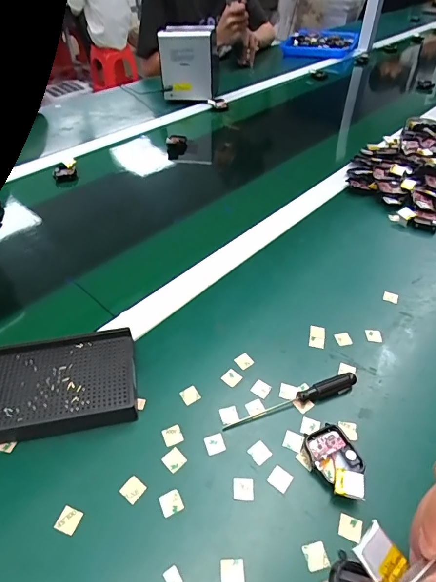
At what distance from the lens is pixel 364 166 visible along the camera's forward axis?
0.66m

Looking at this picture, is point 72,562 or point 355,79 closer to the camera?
point 72,562

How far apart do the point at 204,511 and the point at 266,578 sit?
5.9cm

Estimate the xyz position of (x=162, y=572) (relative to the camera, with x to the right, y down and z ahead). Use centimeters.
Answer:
(-3.8, 19.3, 25.5)

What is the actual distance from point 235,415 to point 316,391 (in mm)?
78

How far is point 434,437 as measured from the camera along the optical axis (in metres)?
0.32

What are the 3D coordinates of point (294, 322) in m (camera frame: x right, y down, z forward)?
(0.085, 0.036, 0.415)

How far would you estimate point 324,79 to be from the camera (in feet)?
3.80

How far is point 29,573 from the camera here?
25.5 cm

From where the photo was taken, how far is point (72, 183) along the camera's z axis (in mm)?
672

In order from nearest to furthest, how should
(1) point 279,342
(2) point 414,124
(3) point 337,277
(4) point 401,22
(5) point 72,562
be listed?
(5) point 72,562 < (1) point 279,342 < (3) point 337,277 < (2) point 414,124 < (4) point 401,22

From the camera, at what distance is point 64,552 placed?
0.26m

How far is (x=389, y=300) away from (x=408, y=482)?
20.8 centimetres

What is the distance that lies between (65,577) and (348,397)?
0.26m

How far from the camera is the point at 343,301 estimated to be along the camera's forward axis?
0.44 m

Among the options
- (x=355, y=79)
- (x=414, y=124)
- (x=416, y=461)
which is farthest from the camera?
(x=355, y=79)

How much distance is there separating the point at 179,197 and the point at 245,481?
1.51 meters

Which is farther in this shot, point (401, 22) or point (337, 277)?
point (401, 22)

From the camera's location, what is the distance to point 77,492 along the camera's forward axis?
29.0 cm

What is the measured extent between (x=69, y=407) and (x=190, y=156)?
88.7cm

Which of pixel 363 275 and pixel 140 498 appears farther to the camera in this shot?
pixel 363 275

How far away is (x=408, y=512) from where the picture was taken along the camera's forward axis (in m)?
0.28

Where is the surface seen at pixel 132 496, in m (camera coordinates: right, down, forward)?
(-0.066, 0.159, 0.289)
